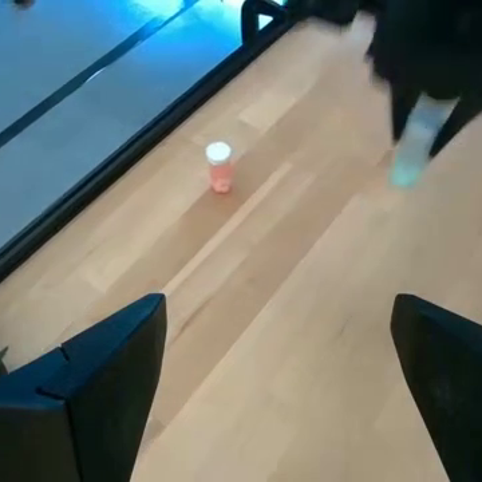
Tell me the sideways distance I'd have to cover to line up with the small pinkish bottle at pixel 217,151. 33 mm left
Robot self-check: advance 150 mm in gripper direction; still short of the small pinkish bottle at pixel 217,151? yes
